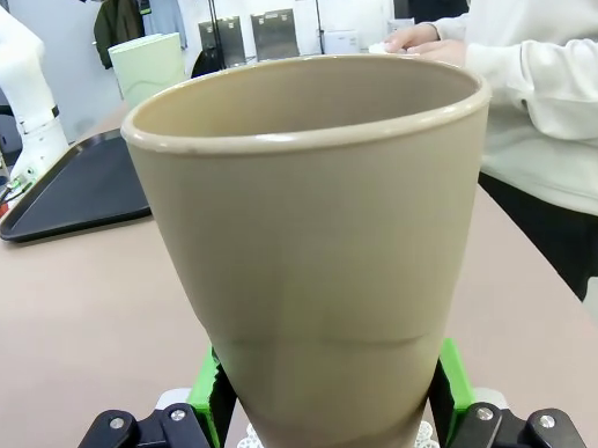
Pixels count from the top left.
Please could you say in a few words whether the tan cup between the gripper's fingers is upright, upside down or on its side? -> Upright, with its rim on top
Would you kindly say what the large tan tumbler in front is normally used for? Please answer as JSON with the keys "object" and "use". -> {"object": "tan tumbler", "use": "holding drinks"}
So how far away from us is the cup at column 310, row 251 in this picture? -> About 7.1 cm.
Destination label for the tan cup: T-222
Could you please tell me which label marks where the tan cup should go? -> The tan cup should go to the place labelled T-222.
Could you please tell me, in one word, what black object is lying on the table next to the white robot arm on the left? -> Tray
